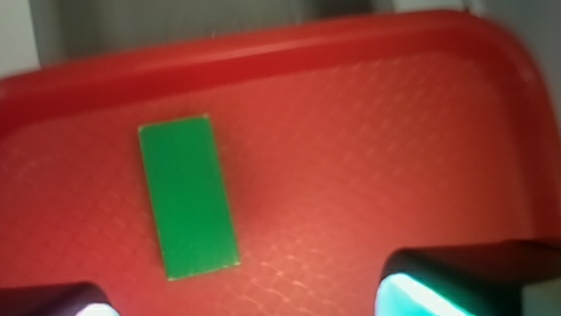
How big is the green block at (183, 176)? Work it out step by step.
Physical size ~ 6.1 cm
Endpoints: (172, 121), (204, 273)
Size in the image = sqrt((204 - 172)**2 + (273 - 121)**2) = 155 px
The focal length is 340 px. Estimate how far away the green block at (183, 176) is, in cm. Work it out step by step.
Depth = focal length * physical size / size in the image = 340 * 6.1 / 155 = 13.4 cm
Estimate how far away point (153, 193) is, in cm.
13.1
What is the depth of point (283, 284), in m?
0.147
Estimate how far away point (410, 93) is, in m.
0.162
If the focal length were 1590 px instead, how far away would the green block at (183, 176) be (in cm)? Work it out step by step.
Depth = focal length * physical size / size in the image = 1590 * 6.1 / 155 = 62.6 cm
